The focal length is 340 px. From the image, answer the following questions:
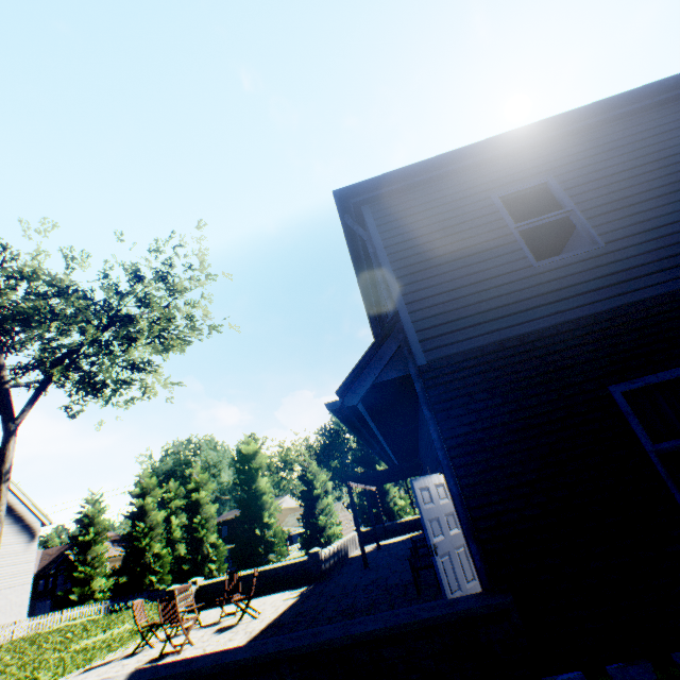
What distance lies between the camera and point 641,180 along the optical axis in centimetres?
530

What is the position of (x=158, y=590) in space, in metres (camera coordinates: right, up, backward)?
(-15.95, -22.03, -29.94)

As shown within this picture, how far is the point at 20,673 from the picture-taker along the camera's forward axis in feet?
32.1

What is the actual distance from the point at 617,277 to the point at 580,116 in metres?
2.94

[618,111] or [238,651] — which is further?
[618,111]

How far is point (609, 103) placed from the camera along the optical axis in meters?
5.54

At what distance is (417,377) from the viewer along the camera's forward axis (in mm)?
4797

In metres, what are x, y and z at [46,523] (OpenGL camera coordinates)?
(-20.10, -12.54, -23.27)

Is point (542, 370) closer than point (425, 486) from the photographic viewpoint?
Yes

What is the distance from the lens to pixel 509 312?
4863mm

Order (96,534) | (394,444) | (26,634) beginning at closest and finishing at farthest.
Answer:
1. (394,444)
2. (26,634)
3. (96,534)

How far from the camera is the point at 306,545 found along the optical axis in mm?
26969

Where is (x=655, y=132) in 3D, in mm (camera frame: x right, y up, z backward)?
(5205, 3432, -5617)

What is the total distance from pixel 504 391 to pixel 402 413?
10.1 feet

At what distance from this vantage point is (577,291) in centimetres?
479

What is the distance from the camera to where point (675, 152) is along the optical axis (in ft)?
17.7

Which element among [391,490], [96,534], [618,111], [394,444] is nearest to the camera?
[618,111]

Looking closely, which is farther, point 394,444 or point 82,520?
point 82,520

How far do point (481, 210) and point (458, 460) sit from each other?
4039mm

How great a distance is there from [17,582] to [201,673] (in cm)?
2779

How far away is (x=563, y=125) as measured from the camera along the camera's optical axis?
224 inches

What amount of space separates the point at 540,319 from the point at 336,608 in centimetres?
808

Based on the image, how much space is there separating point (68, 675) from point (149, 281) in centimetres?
1843
